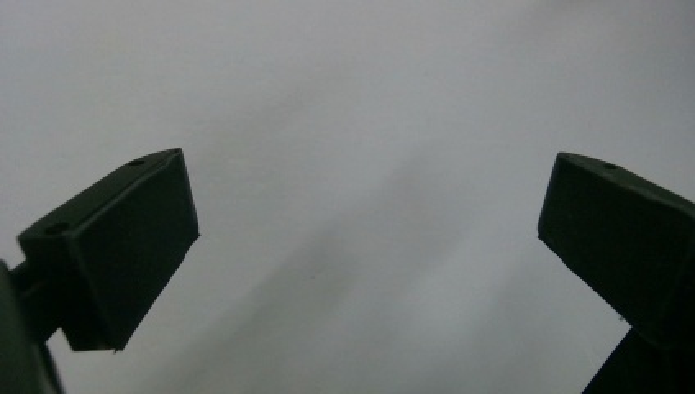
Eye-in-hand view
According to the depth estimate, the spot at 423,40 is 20 centimetres from the camera.
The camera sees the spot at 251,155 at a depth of 17 centimetres.
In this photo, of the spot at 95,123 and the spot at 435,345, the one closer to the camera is the spot at 435,345.
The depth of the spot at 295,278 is 15 centimetres.
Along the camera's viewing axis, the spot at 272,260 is 15 centimetres out.
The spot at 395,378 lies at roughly 14 centimetres from the camera.
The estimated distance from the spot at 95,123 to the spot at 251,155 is 8 centimetres.
